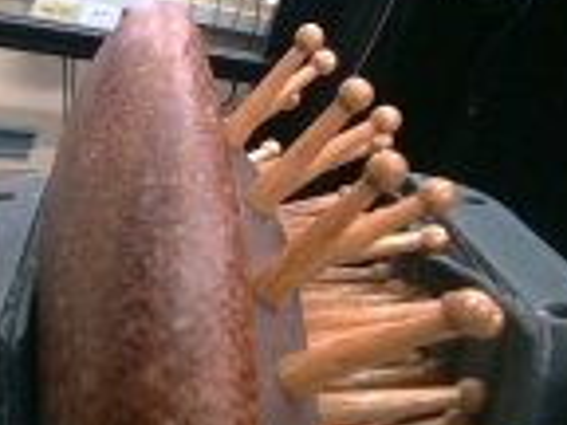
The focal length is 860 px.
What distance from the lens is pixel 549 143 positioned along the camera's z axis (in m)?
1.440

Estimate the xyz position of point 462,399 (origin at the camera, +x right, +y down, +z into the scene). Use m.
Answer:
(0.018, 0.020, 0.095)

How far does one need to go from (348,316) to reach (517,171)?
1.438 m

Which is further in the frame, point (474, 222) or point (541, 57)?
point (541, 57)

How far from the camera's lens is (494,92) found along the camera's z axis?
151.9 cm

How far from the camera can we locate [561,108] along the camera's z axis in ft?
4.661

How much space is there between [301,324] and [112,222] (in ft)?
0.092

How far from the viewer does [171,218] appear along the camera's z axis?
76 millimetres

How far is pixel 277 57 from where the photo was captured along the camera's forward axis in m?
1.416

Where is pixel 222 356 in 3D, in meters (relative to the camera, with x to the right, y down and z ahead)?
(-0.005, 0.012, 0.071)

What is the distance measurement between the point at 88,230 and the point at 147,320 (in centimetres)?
1.3

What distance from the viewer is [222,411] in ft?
0.226

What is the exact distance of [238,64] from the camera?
1.339 metres

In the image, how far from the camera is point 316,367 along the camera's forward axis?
88 millimetres

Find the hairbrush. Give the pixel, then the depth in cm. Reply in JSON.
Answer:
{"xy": [159, 371], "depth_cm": 6.9}

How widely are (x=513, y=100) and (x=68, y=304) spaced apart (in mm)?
1476
